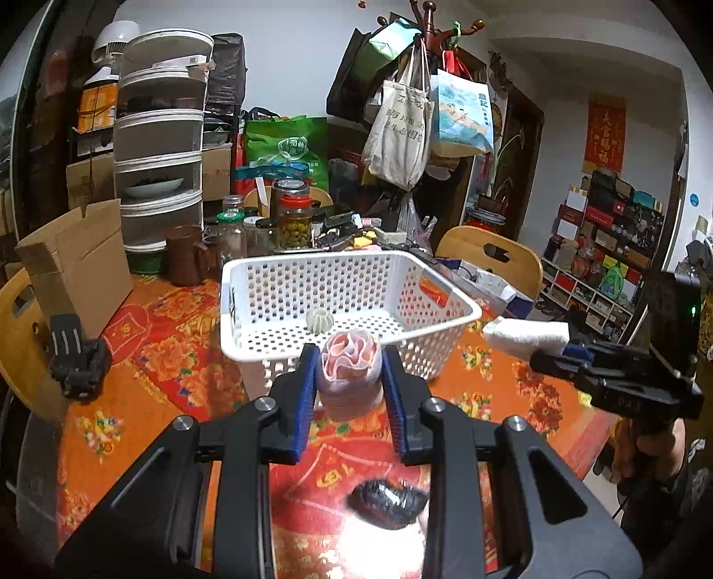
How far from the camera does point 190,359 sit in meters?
0.35

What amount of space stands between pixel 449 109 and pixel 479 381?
2.911 feet

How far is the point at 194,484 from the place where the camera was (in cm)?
4.5

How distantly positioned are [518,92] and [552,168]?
1.01 metres

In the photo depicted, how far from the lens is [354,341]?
116 mm

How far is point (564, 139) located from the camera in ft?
6.82

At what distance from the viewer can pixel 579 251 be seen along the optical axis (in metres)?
2.00

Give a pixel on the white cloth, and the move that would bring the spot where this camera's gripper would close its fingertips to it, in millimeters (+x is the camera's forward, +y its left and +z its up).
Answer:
(526,334), offset (46, -136, -6)

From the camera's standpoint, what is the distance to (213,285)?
1.749 feet

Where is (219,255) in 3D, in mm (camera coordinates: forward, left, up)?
(531, 275, 52)

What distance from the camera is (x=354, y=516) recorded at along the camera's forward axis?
0.19 meters

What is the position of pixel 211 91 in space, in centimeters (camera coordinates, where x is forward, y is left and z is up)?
(76.3, 52.5, 72.3)

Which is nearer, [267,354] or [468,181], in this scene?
[267,354]

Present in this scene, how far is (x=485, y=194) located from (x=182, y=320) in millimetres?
2505

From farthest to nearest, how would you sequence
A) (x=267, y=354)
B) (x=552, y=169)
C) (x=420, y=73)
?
(x=552, y=169), (x=420, y=73), (x=267, y=354)

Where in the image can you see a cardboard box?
(76, 258)

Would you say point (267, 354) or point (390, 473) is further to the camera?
point (390, 473)

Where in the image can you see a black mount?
(76,356)

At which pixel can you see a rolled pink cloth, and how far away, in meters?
(350, 378), 0.105 meters

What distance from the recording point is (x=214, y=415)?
0.28 meters

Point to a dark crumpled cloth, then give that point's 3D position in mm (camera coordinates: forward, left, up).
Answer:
[385, 499], at (185, -32, -194)

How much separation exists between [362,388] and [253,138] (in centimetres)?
123.0
